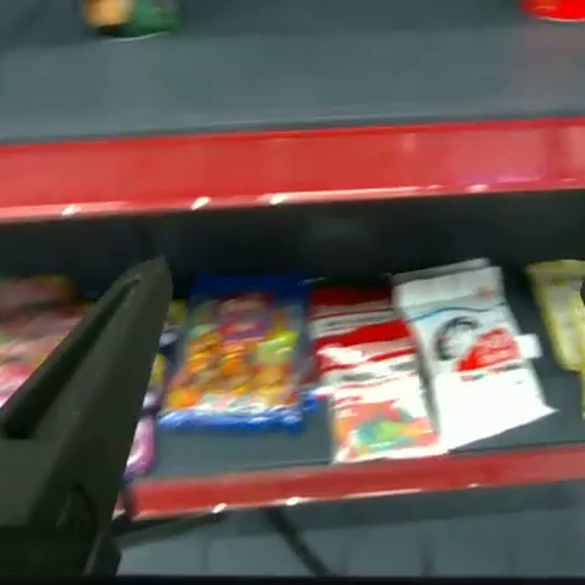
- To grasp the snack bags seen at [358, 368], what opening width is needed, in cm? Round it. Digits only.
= 11
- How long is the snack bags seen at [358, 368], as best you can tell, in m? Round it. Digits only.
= 0.16
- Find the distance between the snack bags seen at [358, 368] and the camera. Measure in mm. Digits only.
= 637
